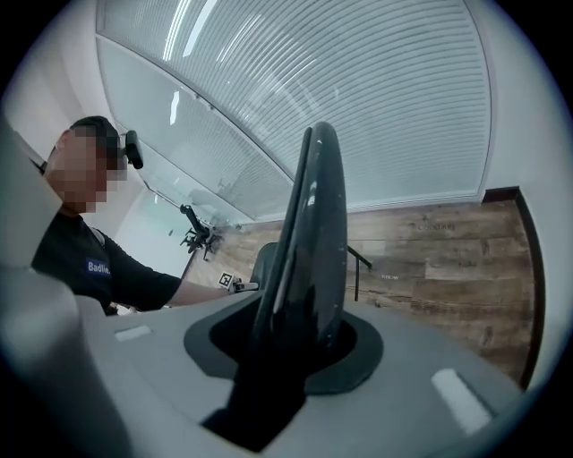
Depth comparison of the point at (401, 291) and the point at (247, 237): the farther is the point at (247, 237).
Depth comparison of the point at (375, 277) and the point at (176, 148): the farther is the point at (176, 148).
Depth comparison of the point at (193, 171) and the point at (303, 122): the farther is the point at (193, 171).
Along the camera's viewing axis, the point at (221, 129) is 27.7 inches out.
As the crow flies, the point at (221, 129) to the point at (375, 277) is 50.5 inches.
